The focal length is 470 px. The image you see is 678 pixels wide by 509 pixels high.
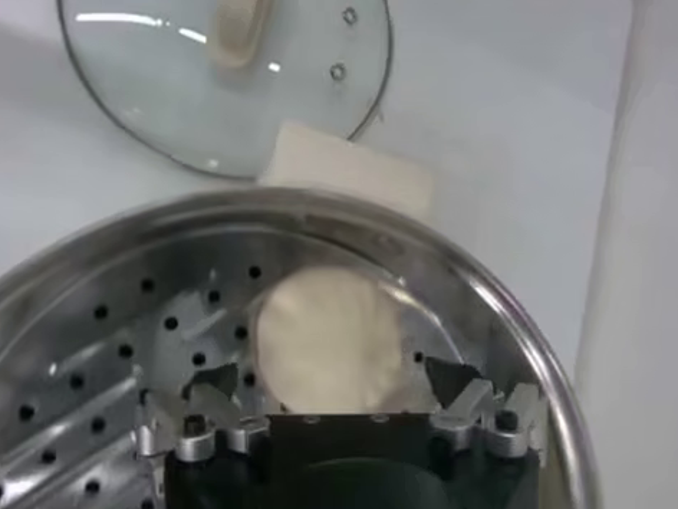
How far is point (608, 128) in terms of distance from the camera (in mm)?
535

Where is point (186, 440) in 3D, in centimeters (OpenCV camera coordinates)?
(-4.6, 5.5, 13.8)

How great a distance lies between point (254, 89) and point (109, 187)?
146 millimetres

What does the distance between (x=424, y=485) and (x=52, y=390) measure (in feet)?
0.578

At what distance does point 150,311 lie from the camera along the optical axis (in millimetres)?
229

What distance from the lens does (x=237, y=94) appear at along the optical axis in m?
0.401

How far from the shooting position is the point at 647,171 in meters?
0.504

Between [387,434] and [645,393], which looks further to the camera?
[645,393]

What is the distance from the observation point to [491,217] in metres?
0.473

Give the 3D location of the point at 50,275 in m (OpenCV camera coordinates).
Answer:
(-0.119, 0.009, 0.188)

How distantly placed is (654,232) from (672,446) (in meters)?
0.198

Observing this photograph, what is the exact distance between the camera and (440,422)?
157 mm

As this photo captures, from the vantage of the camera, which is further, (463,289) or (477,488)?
(463,289)

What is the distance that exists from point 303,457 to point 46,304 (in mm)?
137

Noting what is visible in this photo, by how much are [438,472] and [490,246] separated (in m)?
0.355

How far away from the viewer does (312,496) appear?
0.126m

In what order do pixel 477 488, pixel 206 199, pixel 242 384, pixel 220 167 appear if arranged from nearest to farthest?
pixel 477 488, pixel 206 199, pixel 242 384, pixel 220 167

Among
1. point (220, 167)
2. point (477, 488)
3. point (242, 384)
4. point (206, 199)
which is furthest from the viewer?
point (220, 167)

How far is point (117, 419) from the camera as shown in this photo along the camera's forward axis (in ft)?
0.719

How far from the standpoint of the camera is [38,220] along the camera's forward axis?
344 mm

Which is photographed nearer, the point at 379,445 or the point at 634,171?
the point at 379,445

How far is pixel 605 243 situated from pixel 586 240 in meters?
0.022

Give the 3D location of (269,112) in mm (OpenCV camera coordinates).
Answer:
(-61, -123, 409)
